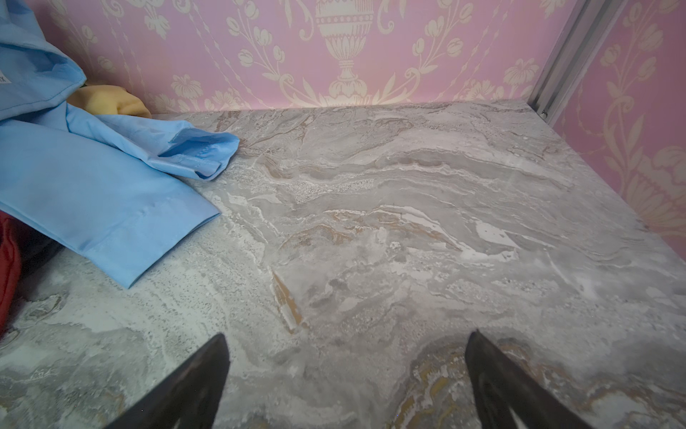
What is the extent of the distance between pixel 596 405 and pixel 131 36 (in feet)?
2.06

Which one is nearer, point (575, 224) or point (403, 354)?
point (403, 354)

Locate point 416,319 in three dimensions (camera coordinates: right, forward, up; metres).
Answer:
(0.052, 0.174, -0.075)

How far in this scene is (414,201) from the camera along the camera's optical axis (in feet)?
0.82

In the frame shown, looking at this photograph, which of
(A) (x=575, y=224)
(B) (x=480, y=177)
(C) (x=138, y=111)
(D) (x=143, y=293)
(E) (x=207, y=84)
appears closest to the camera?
(D) (x=143, y=293)

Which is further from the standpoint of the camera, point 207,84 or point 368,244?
point 207,84

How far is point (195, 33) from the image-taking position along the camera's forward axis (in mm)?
358

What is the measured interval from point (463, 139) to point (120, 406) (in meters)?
0.39

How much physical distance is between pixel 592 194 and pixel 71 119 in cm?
56.8

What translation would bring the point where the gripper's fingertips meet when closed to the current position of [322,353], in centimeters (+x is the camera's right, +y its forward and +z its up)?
(-1.3, 6.8, -4.1)

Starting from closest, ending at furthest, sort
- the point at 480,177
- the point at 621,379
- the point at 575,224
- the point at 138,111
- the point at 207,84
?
the point at 621,379 → the point at 575,224 → the point at 480,177 → the point at 138,111 → the point at 207,84

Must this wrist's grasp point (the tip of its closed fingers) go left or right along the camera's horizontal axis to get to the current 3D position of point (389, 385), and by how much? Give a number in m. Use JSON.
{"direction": "right", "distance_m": 0.029}

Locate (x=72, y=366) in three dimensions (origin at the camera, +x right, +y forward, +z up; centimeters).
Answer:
(-18.7, 16.5, -10.2)

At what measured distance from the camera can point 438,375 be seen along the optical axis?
15.1 cm

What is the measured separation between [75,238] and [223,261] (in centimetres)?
13.1

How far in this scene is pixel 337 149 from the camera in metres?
0.31

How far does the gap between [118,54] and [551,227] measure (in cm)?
62.1

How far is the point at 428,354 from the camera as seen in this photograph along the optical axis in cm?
15.9

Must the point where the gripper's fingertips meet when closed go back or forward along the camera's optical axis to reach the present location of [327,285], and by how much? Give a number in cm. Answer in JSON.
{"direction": "forward", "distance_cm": 10.0}

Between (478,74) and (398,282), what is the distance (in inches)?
14.42

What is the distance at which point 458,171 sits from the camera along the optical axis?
27.4 centimetres

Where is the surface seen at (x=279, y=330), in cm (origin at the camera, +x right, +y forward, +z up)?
(-4.7, 17.4, -8.3)

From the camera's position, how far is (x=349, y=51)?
369mm

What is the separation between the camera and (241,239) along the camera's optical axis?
0.23 m

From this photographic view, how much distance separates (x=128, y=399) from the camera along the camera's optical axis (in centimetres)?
15.2

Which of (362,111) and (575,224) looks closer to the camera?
(575,224)

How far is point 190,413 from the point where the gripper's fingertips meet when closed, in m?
0.05
